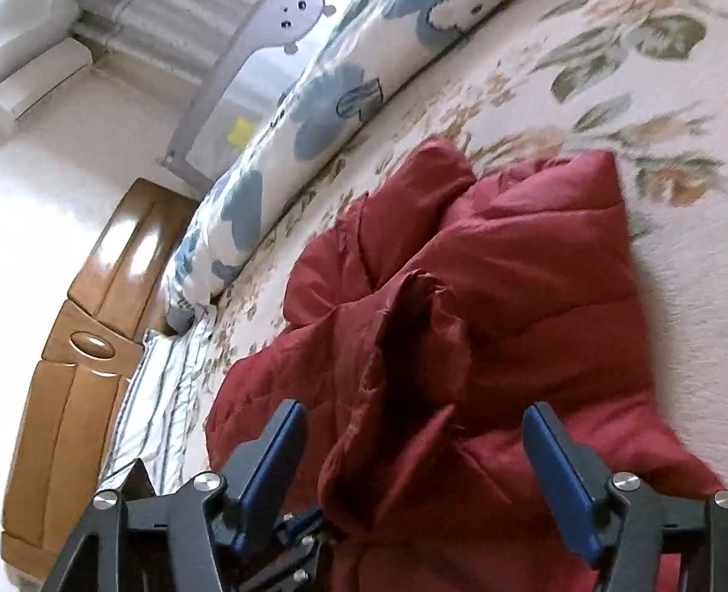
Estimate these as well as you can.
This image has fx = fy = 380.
Which is further off, the grey bed rail or the spot at pixel (x=381, y=556)?

My answer is the grey bed rail.

Which is further off, the spot at pixel (x=592, y=529) or the spot at pixel (x=206, y=126)?

The spot at pixel (x=206, y=126) is the more distant one.

How far is the spot at pixel (x=184, y=305) from where the picture was taken?

Its depth is about 113.5 centimetres.

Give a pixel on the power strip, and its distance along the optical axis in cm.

I don't see a power strip.

